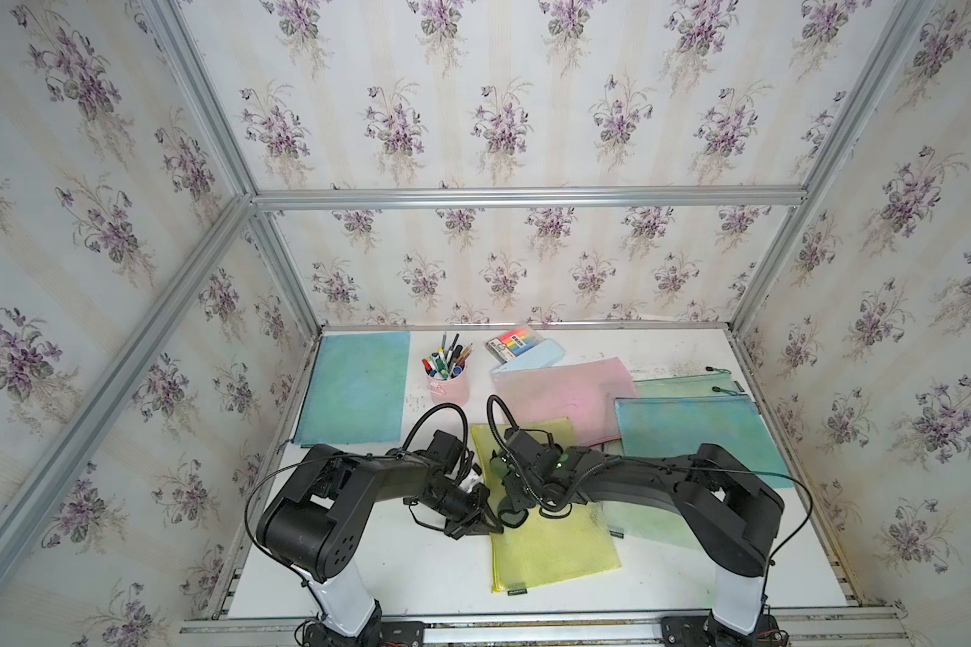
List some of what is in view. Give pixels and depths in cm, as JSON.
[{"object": "pale green rear document bag", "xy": [709, 385], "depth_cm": 110.6}]
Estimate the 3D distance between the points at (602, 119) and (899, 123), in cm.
51.1
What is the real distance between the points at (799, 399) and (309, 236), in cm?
122.5
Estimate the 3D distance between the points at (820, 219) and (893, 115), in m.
0.219
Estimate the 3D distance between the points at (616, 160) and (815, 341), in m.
0.597
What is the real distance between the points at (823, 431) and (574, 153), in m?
0.804
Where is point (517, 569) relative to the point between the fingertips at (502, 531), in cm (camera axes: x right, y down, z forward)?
2.8, 5.8, -3.5
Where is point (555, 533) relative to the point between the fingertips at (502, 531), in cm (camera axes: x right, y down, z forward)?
10.2, 0.4, 0.1
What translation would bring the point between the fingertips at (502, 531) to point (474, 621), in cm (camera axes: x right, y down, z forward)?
-4.7, 12.7, -8.3
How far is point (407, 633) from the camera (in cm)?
75.6
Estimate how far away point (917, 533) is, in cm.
75.1
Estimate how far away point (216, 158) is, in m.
0.865
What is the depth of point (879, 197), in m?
0.817
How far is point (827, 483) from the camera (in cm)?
94.9
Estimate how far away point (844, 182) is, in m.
0.906
